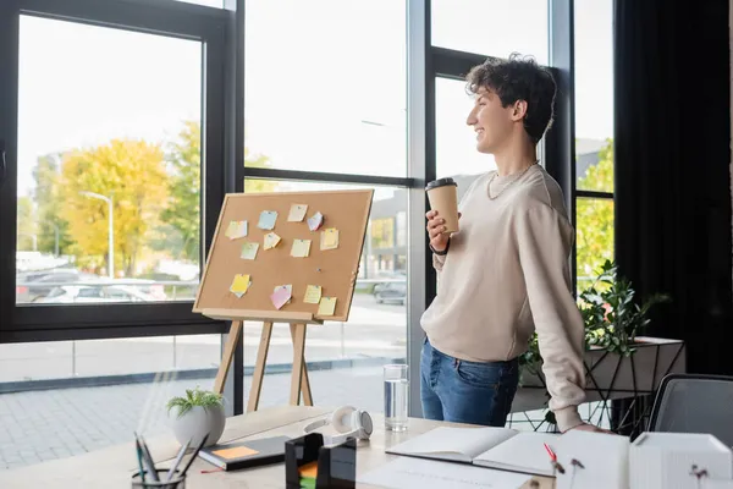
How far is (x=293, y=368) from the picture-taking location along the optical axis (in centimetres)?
255

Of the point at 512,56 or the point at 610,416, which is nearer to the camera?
the point at 512,56

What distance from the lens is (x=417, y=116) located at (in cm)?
351

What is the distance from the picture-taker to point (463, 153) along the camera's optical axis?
12.1 feet

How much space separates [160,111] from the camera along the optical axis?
2.92 meters

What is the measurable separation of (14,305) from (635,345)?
279 cm

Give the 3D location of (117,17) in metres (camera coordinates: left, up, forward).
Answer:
(0.98, 0.89, 2.79)

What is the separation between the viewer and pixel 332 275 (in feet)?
8.20

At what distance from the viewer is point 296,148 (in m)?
3.21

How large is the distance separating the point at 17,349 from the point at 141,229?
0.64m

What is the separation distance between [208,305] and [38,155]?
862 millimetres

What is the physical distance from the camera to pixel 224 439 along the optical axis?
1569 millimetres

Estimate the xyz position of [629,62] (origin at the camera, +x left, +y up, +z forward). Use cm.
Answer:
(-153, 105, 411)

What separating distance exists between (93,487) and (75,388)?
5.65ft

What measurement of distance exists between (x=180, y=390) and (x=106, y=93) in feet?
4.10

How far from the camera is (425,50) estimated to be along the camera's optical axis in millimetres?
3480

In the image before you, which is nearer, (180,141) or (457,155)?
(180,141)

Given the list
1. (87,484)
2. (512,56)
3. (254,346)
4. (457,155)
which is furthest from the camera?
(457,155)

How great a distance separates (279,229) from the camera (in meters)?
2.63

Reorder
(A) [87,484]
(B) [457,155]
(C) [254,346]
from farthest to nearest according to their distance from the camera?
1. (B) [457,155]
2. (C) [254,346]
3. (A) [87,484]

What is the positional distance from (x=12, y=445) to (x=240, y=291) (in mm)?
1041

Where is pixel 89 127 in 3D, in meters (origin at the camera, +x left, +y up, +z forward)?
(1.09, 0.46, 2.78)
